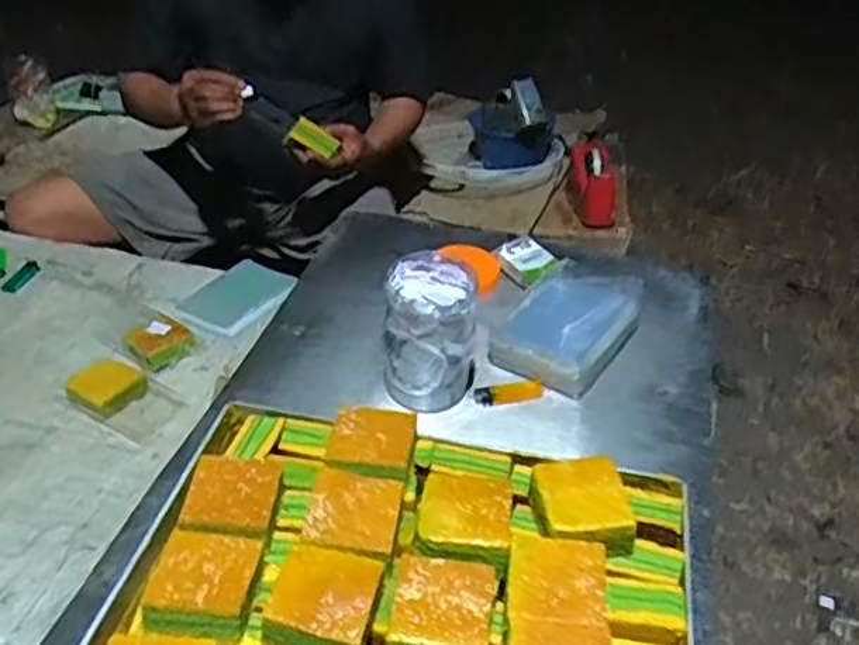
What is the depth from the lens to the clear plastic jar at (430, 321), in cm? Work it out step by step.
Opposite edges: (430, 250), (430, 413)
Physical size across the view ≈ 18.1 cm
Size in the image = 413 - 250 = 163 px
Focal length ≈ 830 px
Depth = focal length * physical size / size in the image = 830 * 18.1 / 163 = 92.2 cm
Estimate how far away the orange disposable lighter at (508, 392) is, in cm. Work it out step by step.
Opposite edges: (473, 398), (543, 388)
Physical size across the view ≈ 8.2 cm
Size in the image = sqrt((543 - 473)^2 + (398 - 388)^2) = 71 px
Depth = focal length * physical size / size in the image = 830 * 8.2 / 71 = 95.9 cm
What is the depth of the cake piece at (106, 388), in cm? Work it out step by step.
Opposite edges: (79, 404), (138, 368)
Physical size across the view ≈ 9.0 cm
Size in the image = sqrt((138 - 79)^2 + (404 - 368)^2) = 69 px
Depth = focal length * physical size / size in the image = 830 * 9.0 / 69 = 108.3 cm
